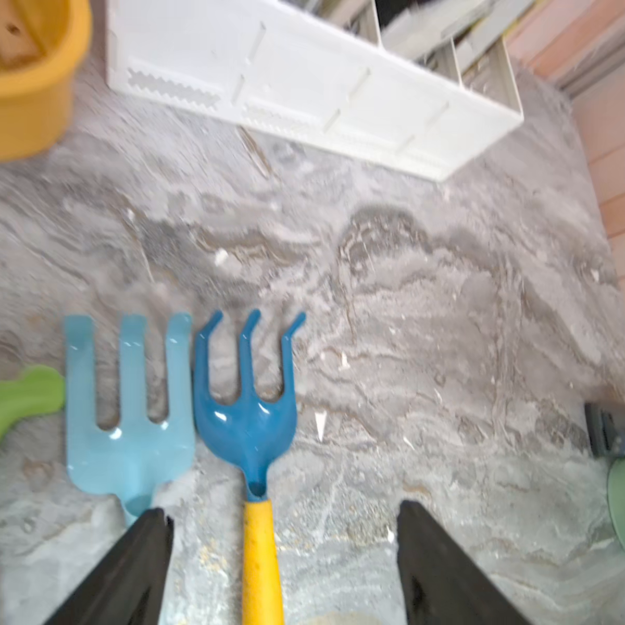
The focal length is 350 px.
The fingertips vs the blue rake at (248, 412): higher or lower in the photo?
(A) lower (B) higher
(A)
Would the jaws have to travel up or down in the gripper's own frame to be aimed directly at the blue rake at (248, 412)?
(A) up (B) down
(B)
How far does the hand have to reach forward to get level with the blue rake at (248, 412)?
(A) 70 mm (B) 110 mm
(B)
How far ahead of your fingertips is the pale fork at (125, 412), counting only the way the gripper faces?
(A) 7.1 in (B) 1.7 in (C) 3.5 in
(C)
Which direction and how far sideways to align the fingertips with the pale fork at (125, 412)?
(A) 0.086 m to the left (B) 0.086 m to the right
(A)
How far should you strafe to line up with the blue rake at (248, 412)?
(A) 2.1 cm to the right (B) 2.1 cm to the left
(B)
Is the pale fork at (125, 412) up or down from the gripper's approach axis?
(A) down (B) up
(A)
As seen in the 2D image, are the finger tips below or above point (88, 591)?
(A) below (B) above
(B)
